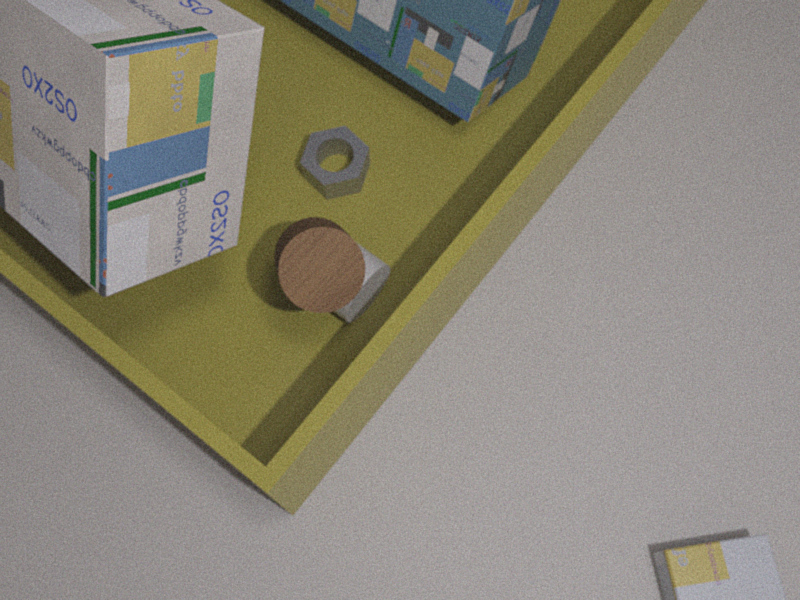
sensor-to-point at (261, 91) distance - 19.2 inches
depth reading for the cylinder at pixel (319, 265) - 14.6 inches
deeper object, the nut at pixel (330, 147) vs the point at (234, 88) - the nut at pixel (330, 147)
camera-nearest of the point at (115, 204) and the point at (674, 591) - the point at (115, 204)
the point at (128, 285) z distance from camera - 12.9 inches
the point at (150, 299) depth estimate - 17.4 inches
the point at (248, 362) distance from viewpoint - 16.9 inches
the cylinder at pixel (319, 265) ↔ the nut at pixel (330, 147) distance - 4.5 inches
